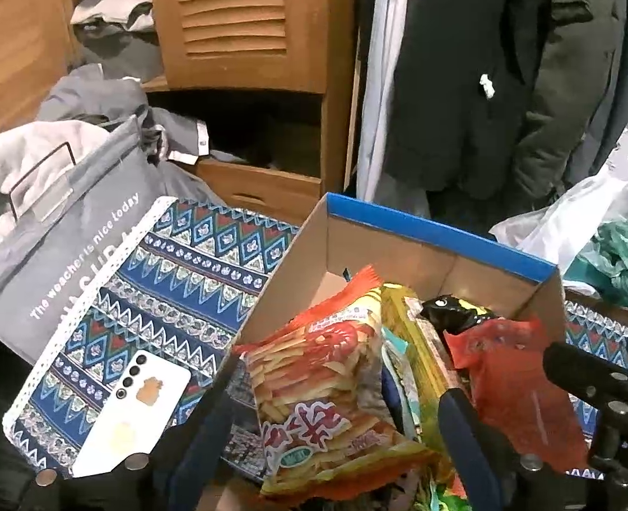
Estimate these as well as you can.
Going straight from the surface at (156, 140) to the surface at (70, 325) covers 567 mm.
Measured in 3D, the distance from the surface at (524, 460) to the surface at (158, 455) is 91 mm.
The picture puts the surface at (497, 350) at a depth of 194 mm.
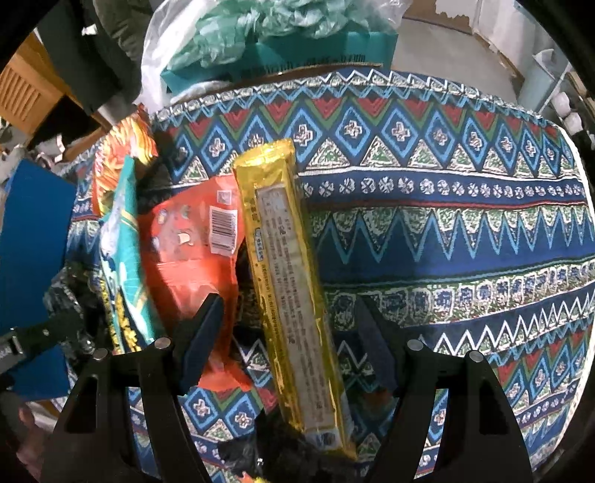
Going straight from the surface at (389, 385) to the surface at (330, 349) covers 43 mm.
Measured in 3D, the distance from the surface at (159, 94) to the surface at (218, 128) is 213 mm.
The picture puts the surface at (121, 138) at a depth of 140 mm.
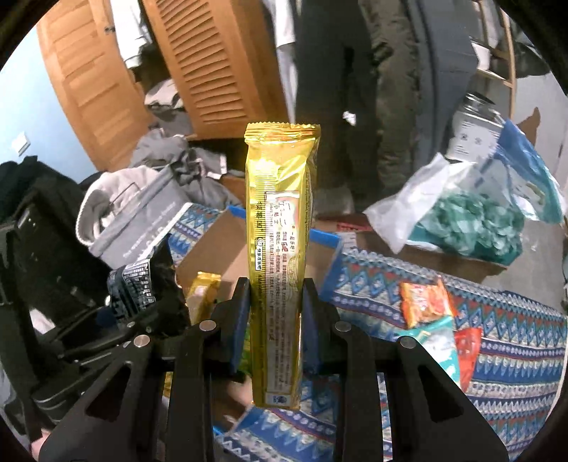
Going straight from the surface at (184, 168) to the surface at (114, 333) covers 892 mm.
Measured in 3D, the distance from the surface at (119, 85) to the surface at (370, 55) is 1126 mm.
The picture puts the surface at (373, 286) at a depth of 332 mm.
